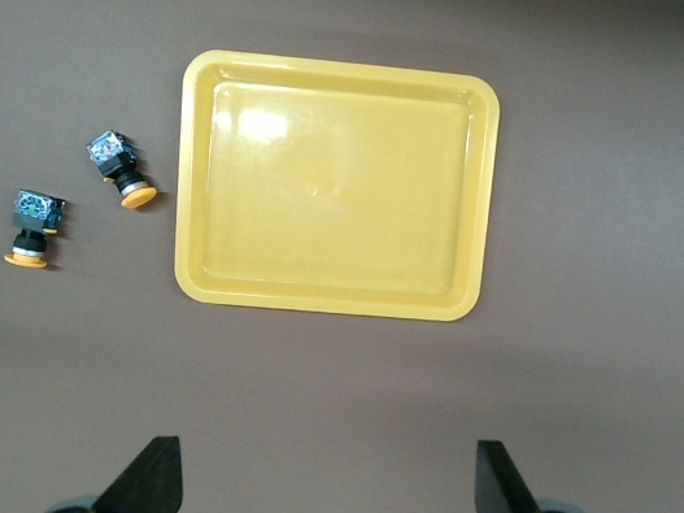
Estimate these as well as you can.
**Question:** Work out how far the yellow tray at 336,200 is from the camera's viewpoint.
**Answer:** about 56.4 centimetres

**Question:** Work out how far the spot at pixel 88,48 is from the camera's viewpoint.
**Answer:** about 55.3 centimetres

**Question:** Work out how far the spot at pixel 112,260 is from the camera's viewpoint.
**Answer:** about 57.3 centimetres

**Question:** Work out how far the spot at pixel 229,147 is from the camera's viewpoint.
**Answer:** about 56.0 centimetres

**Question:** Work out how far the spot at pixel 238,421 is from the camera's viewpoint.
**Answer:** about 58.8 centimetres

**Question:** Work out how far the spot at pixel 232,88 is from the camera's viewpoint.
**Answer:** about 55.4 centimetres

